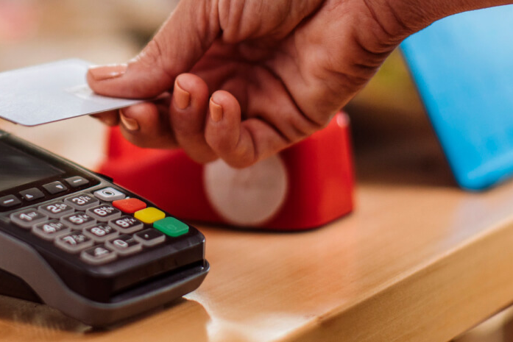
the keypad near [98, 223] end-to-end length: 2.4 in
farther target (the red object near [250, 188], the credit card near [35, 94]): the red object
camera range to the keypad near [98, 223]: 12.9 in
